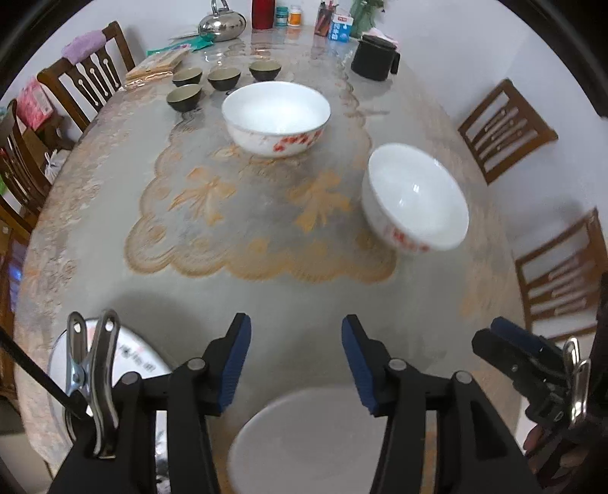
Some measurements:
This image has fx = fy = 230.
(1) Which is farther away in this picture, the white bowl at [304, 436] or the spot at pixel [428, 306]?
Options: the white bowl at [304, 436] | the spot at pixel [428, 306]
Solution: the spot at pixel [428, 306]
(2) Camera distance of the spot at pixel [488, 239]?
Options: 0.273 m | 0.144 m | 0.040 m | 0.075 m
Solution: 0.273 m
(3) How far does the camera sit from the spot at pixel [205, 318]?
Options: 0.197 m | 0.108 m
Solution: 0.197 m
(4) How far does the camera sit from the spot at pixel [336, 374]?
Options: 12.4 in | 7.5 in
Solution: 7.5 in
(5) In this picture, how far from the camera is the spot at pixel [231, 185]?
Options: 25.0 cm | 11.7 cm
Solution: 25.0 cm
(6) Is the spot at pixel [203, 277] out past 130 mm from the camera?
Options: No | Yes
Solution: Yes
